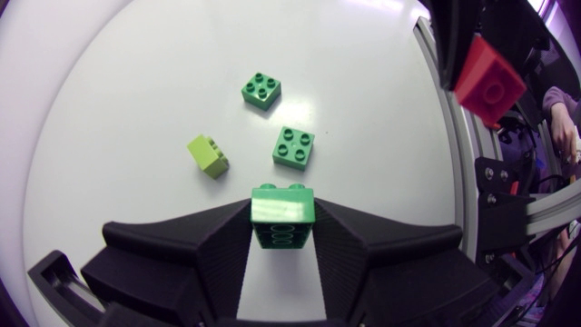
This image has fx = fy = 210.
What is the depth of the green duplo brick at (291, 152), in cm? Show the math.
Real span ≈ 3.3 cm
Opposite edges: (288, 165), (298, 130)
Apparent span = √((298 - 288)² + (165 - 130)²) = 36 px
Depth = focal length · real span / apparent span = 210 · 3.3 / 36 = 19.2 cm
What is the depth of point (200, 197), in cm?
18.9
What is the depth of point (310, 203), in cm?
10.4
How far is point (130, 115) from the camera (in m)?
0.235
